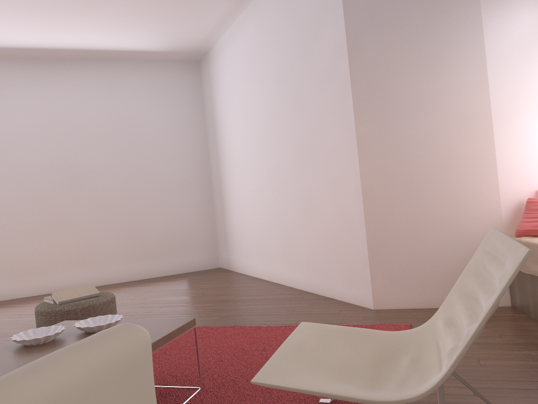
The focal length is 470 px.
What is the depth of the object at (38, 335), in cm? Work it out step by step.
Endpoints: (10, 339), (65, 328)
Real size: about 27.5 cm
Size in the image = sqrt((65 - 10)^2 + (339 - 328)^2) = 56 px
Depth = focal length * real size / size in the image = 470 * 27.5 / 56 = 230.8 cm
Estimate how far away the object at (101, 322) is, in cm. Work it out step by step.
Endpoints: (73, 326), (123, 316)
Real size: about 26.2 cm
Size in the image = sqrt((123 - 73)^2 + (326 - 316)^2) = 51 px
Depth = focal length * real size / size in the image = 470 * 26.2 / 51 = 241.5 cm
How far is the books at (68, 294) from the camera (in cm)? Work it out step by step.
Endpoints: (44, 301), (98, 290)
Real size: about 44.5 cm
Size in the image = sqrt((98 - 44)^2 + (301 - 290)^2) = 55 px
Depth = focal length * real size / size in the image = 470 * 44.5 / 55 = 380.3 cm
